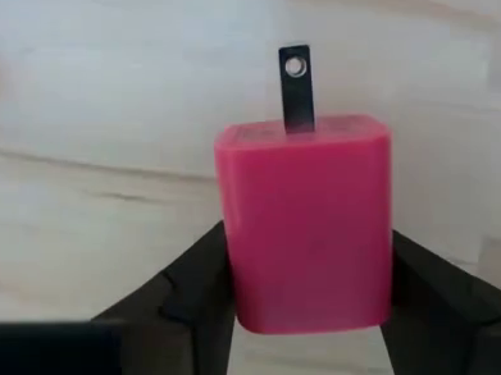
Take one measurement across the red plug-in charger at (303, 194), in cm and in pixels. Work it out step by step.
Physical size ≈ 5.7 cm
Endpoints: (301, 46), (305, 331)
Size in the image = sqrt((305 - 301)^2 + (331 - 46)^2) = 285 px
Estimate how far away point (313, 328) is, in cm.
8.2
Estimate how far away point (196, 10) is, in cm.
13.1
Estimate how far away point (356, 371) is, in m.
0.142
